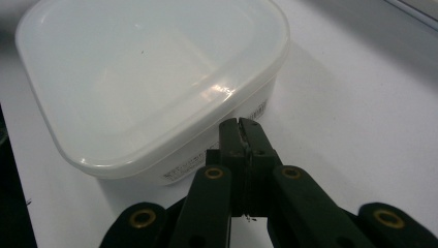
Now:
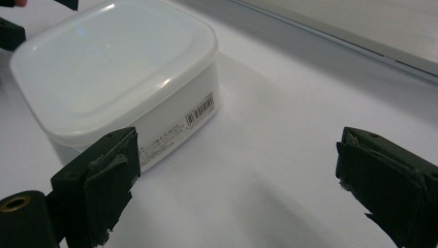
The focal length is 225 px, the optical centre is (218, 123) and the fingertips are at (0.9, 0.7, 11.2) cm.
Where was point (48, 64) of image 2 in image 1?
[61, 47]
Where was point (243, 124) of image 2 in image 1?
[294, 133]
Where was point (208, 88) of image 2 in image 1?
[264, 96]
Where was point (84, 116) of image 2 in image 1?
[113, 140]
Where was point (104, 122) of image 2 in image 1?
[141, 152]
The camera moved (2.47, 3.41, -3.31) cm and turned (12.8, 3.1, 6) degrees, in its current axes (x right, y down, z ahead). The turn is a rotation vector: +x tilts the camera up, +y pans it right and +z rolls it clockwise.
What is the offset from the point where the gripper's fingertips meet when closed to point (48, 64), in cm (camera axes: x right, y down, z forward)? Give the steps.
Match in image 1: (61, 47)
Lens distortion: small
Without the rotation = (61, 47) rotated by (-12.8, -3.1, -6) degrees = (45, 115)
Parallax in y = 115 − 64 = 51 px
Pixels from centre = 115 − 123 = -8 px
Depth = (focal length × move down − pixels from centre × move ahead) ÷ parallax = (225 × 3.41 − (-8) × (-3.31)) ÷ 51 = (767.25 − 26.48) ÷ 51 = 740.77 ÷ 51 = 14.5 cm
Right of the camera ≈ -11.1 cm
Down from the camera ≈ -3.9 cm
From the fingertips = (right, down, depth) − fingertips = (-11.1, -3.9, 14.5) − (0.9, 0.7, 11.2) = (-12.0, -4.6, 3.3) cm
Is that point where the fingertips would close? no
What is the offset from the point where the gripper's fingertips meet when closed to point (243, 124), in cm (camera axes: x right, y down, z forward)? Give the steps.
Match in image 1: (294, 133)
Lens distortion: small
Without the rotation = (294, 133) rotated by (-12.8, -3.1, -6) degrees = (286, 176)
Parallax in y = 176 − 124 = 52 px
Pixels from centre = 176 − 123 = 53 px
Depth = (focal length × move down − pixels from centre × move ahead) ÷ parallax = (225 × 3.41 − 53 × (-3.31)) ÷ 52 = (767.25 − (-175.43)) ÷ 52 = 942.68 ÷ 52 = 18.1 cm
Right of the camera = (x − centre x) × depth ÷ focal length = (243 − 218) × 18.1 ÷ 225 = 2.0 cm
Down from the camera = (y − centre y) × depth ÷ focal length = (124 − 123) × 18.1 ÷ 225 = 0.1 cm
From the fingertips = (right, down, depth) − fingertips = (2.0, 0.1, 18.1) − (0.9, 0.7, 11.2) = (1.1, -0.6, 6.9) cm
Is that point where the fingertips would close? no
